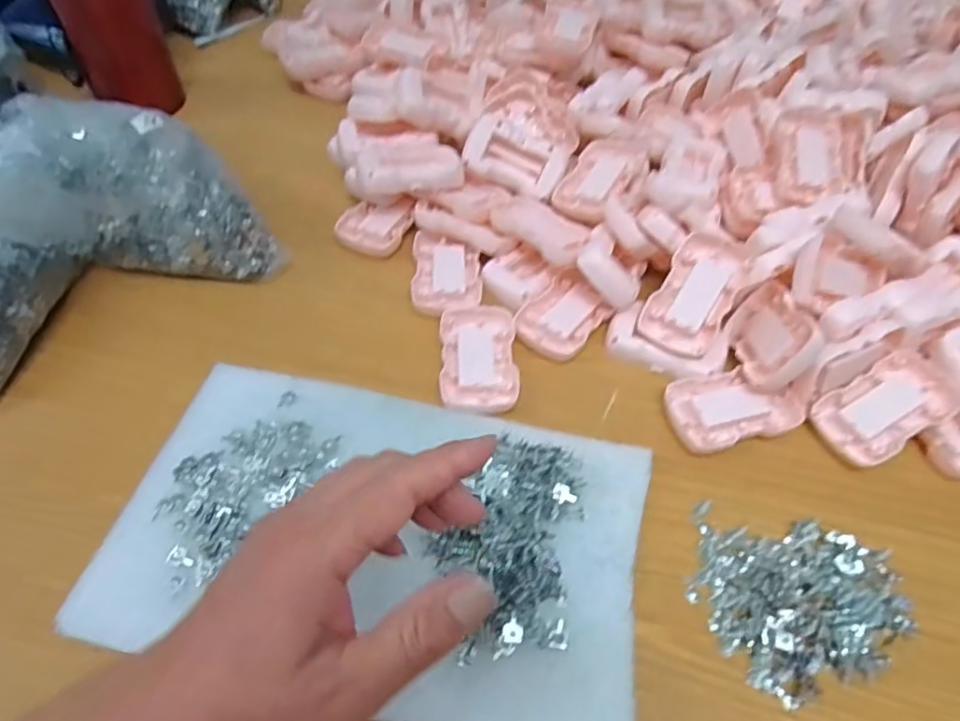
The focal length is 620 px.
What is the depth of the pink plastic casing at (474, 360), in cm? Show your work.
Edge pixels: (481, 305), (481, 414)
Physical span ≈ 7.8 cm
Apparent span = 414 - 305 = 109 px
Distance from the camera = focal length · physical span / apparent span = 620 · 7.8 / 109 = 44.4 cm
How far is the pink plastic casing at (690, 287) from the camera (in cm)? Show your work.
Edge pixels: (723, 238), (665, 350)
Physical span ≈ 9.3 cm
Apparent span = √((723 - 665)² + (350 - 238)²) = 126 px
Distance from the camera = focal length · physical span / apparent span = 620 · 9.3 / 126 = 45.8 cm
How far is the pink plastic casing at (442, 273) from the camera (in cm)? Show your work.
Edge pixels: (436, 236), (436, 316)
Physical span ≈ 6.5 cm
Apparent span = 316 - 236 = 80 px
Distance from the camera = focal length · physical span / apparent span = 620 · 6.5 / 80 = 50.4 cm
